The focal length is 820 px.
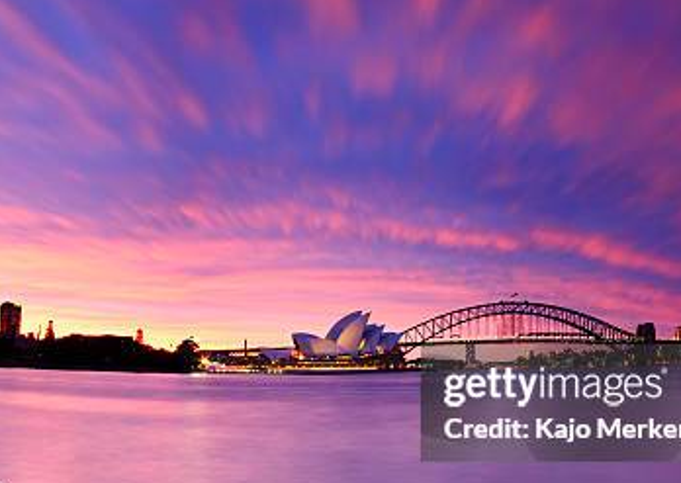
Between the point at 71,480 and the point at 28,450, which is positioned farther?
the point at 28,450

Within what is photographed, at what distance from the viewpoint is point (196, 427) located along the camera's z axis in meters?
47.6

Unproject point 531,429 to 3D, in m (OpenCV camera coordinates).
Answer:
(12.20, 12.10, 52.49)

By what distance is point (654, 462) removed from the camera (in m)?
30.7

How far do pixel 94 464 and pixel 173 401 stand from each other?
50.9 metres

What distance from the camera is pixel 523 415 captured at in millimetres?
66760

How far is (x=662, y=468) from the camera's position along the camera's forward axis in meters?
29.0

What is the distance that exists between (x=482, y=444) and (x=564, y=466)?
975 cm

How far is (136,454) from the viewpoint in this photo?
31.8m

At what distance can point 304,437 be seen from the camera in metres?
42.4

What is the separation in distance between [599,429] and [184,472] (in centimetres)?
2810

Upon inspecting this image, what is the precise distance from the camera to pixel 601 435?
149ft

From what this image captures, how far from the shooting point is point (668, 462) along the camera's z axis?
30840 millimetres

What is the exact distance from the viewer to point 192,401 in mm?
78855

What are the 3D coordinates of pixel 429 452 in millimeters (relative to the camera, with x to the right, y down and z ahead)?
(3682, 8821, 33864)

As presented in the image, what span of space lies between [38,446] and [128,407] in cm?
3329

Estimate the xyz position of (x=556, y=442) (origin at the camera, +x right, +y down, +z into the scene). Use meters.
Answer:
(10.85, 10.18, 41.21)

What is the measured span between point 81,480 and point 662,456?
885 inches

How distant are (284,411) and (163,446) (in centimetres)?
3225
